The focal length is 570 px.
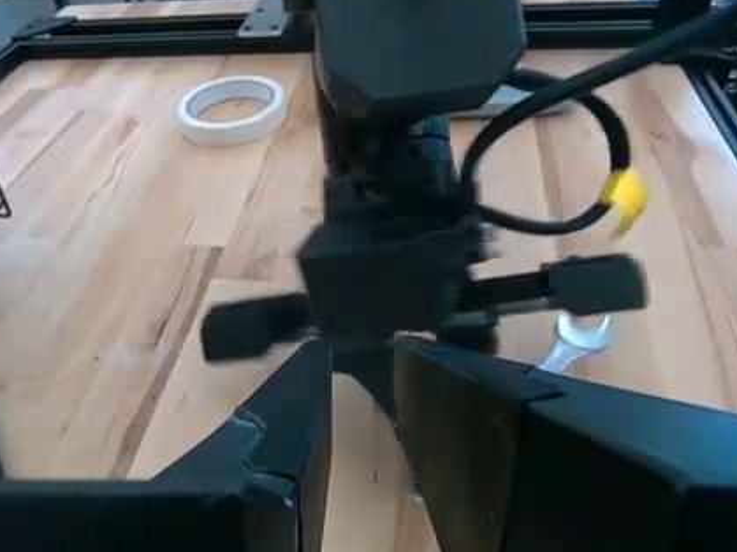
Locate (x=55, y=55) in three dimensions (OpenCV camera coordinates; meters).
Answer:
(-0.379, -0.268, 0.651)

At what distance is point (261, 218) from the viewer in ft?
1.380

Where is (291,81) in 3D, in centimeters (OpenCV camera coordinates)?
(-8.0, -19.9, 57.6)

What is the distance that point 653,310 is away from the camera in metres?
0.348

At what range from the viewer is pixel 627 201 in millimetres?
252

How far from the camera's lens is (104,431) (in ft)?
0.972

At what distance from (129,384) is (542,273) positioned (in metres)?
0.231

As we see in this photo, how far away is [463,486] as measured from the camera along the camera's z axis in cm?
8.1

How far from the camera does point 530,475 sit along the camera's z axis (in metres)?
0.064

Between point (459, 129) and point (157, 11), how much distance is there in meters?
0.483

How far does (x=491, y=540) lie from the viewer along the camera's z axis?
7.4 centimetres

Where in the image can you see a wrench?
[574, 340]

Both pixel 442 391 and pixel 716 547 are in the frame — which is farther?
pixel 442 391

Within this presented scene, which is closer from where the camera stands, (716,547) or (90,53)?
(716,547)

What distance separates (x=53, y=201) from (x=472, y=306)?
369 mm

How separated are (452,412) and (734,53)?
2.062 feet

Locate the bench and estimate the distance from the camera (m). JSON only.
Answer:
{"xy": [99, 213], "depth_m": 0.433}

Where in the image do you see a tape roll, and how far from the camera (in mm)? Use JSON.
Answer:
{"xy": [234, 108], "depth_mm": 539}

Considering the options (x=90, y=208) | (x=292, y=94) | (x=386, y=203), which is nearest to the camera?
(x=386, y=203)

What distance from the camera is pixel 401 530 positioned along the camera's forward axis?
260mm
